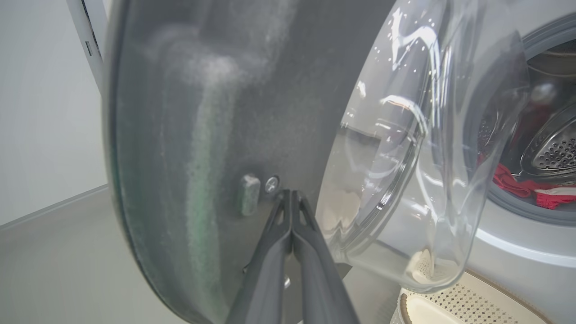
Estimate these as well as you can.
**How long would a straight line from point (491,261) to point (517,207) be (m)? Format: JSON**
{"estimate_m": 0.131}

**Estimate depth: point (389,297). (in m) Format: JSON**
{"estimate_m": 0.535}

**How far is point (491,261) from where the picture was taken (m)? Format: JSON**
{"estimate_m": 0.449}

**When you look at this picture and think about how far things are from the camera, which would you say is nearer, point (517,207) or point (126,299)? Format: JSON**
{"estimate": "point (517,207)"}

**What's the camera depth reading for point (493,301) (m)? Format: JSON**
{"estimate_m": 0.456}

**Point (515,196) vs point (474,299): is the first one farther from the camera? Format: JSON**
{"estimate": false}

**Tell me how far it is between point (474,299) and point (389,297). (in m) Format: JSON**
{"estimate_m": 0.184}

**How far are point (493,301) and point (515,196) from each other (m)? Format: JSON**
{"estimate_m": 0.243}

